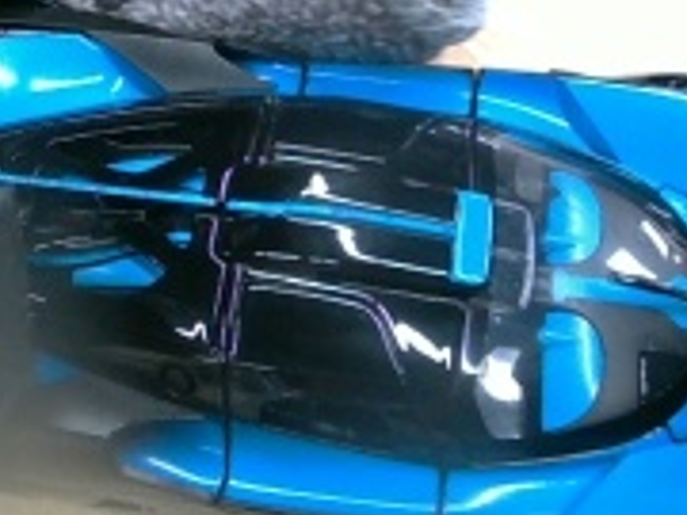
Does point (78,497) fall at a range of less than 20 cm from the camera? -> yes
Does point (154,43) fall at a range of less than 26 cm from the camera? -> yes
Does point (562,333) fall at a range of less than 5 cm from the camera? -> no
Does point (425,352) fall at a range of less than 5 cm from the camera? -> no
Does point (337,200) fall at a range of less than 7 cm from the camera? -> no
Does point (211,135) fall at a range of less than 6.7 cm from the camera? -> no
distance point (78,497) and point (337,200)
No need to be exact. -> 5 cm
